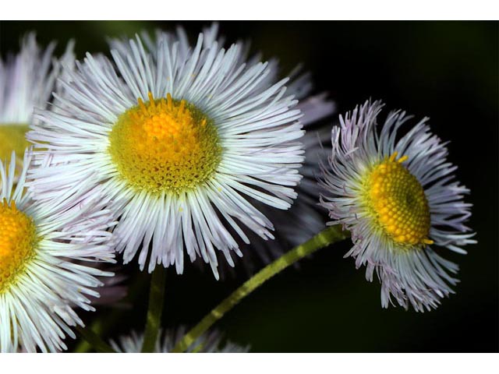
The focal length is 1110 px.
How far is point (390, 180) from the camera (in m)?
0.080
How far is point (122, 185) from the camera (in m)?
0.077
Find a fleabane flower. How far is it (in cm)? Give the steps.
Pixel: (175, 148)
Edge pixels: (37, 115), (299, 176)
Size in the image = sqrt((299 - 37)^2 + (176 - 115)^2) = 269 px
True size: about 1.9 cm
Distance from the camera = focal length * true size / size in the image = 1110 * 1.9 / 269 = 7.8 cm
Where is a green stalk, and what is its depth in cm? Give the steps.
Pixel: (260, 280)
Edge pixels: (172, 351), (337, 225)
Size in the image = sqrt((337 - 172)^2 + (351 - 225)^2) = 208 px
True size: about 1.4 cm
Distance from the camera = focal length * true size / size in the image = 1110 * 1.4 / 208 = 7.5 cm
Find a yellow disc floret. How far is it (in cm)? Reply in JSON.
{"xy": [164, 146], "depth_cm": 7.7}
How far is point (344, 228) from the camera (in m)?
0.075
